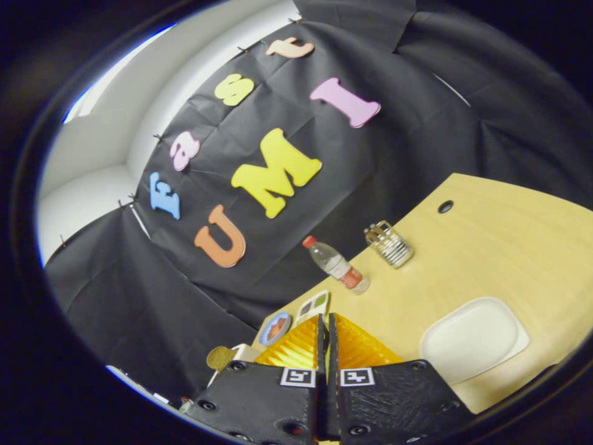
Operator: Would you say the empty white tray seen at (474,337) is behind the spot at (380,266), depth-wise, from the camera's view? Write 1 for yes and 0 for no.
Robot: 0
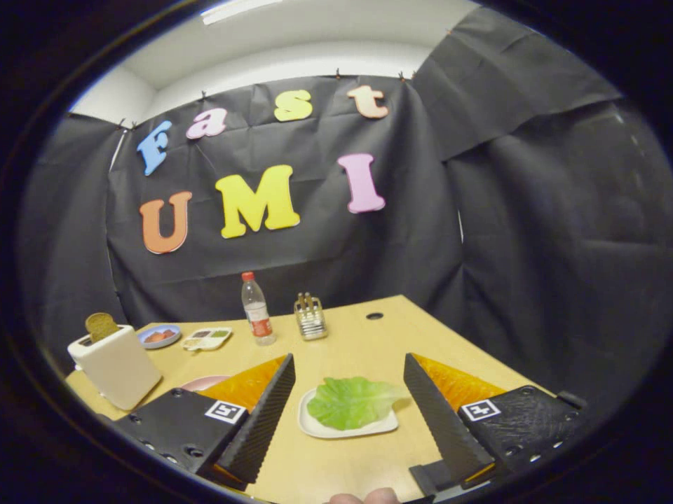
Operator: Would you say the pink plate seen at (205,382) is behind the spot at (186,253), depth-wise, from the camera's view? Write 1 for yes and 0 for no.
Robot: 0
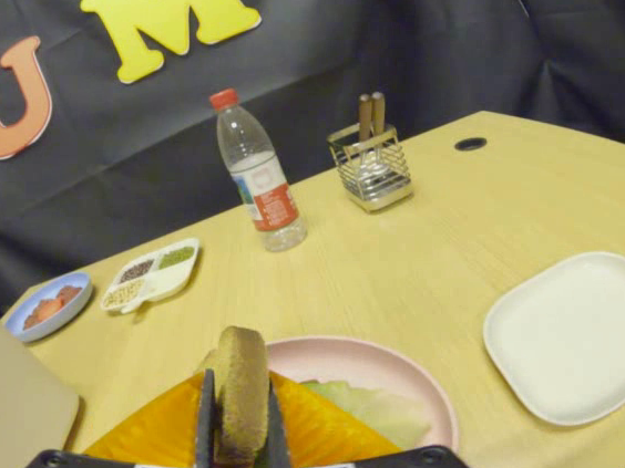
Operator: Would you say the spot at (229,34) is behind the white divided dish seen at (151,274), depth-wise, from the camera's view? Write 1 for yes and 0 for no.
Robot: 1
